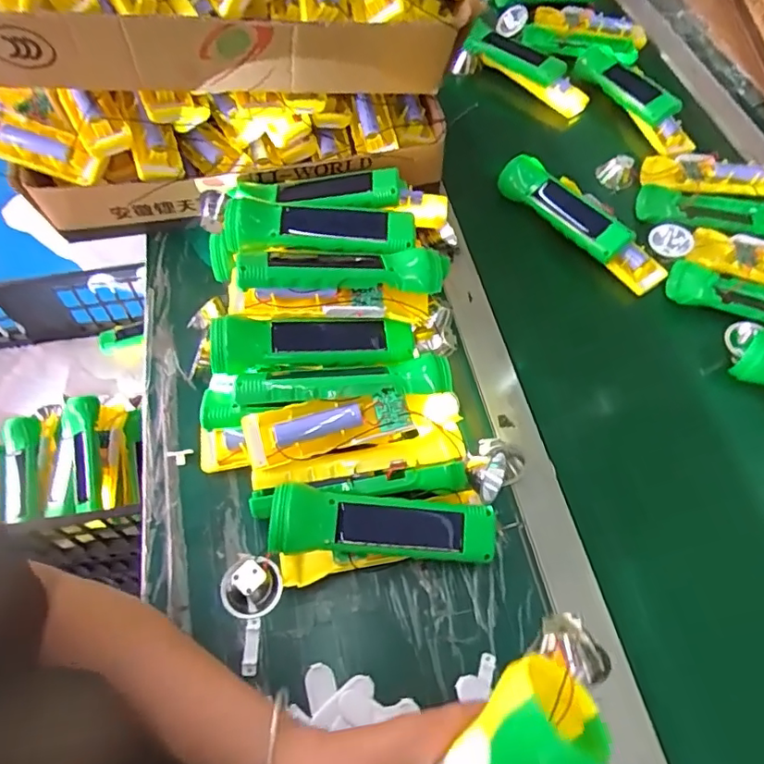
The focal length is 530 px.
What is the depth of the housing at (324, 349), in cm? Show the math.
Opposite edges: (209, 345), (415, 345)
Real size: about 17.1 cm
Apparent size = 415 - 209 = 206 px
Distance = focal length * real size / apparent size = 530 * 17.1 / 206 = 44.0 cm
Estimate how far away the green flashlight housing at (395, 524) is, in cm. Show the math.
Opposite edges: (269, 517), (496, 528)
Real size: about 17.0 cm
Apparent size = sqrt((496 - 269)^2 + (528 - 517)^2) = 227 px
Distance = focal length * real size / apparent size = 530 * 17.0 / 227 = 39.7 cm
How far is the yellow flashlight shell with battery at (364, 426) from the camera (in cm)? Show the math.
Opposite edges: (245, 443), (457, 398)
Real size: about 17.0 cm
Apparent size = sqrt((457 - 245)^2 + (443 - 398)^2) = 217 px
Distance = focal length * real size / apparent size = 530 * 17.0 / 217 = 41.5 cm
